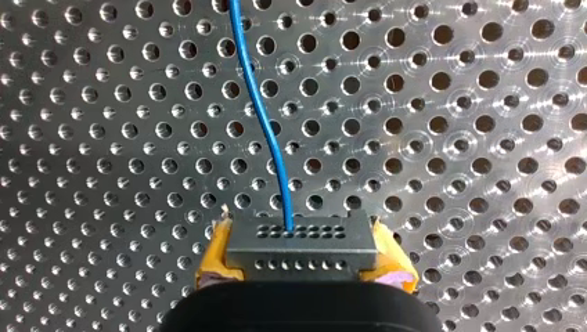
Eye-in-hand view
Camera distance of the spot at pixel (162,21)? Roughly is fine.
I'd say 0.21 m.

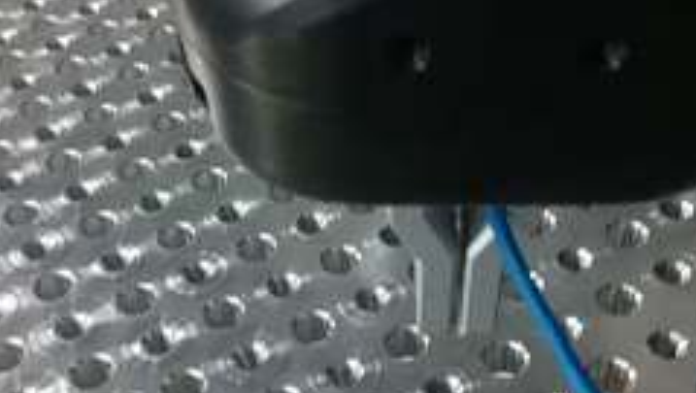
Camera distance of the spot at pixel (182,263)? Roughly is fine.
I'd say 0.20 m.

